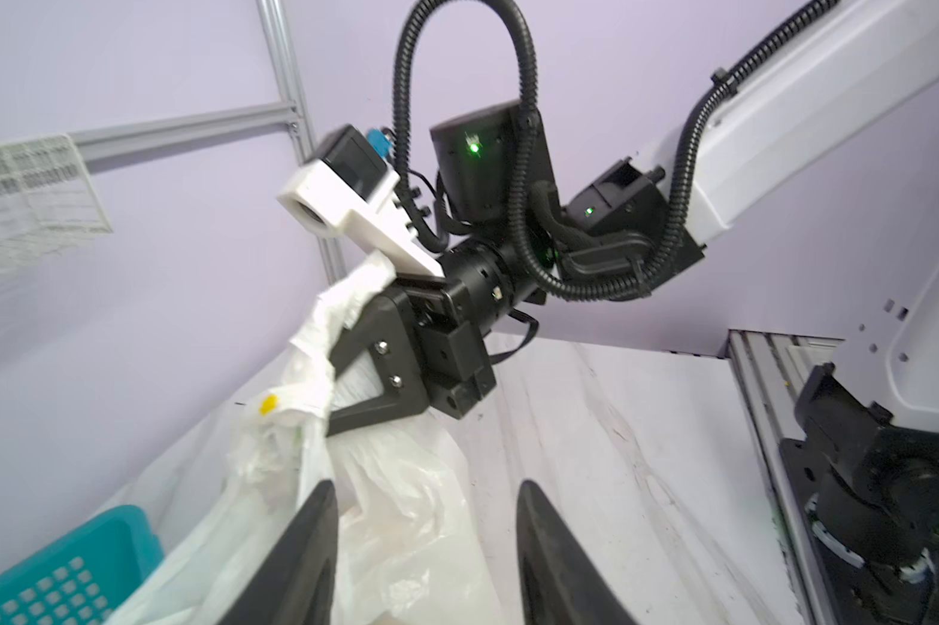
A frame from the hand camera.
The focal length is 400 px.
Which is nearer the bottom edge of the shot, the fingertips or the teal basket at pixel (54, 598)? The teal basket at pixel (54, 598).
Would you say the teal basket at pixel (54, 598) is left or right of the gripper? Left.
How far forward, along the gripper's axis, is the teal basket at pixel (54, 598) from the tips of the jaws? 12.7cm.
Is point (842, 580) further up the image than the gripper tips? No.
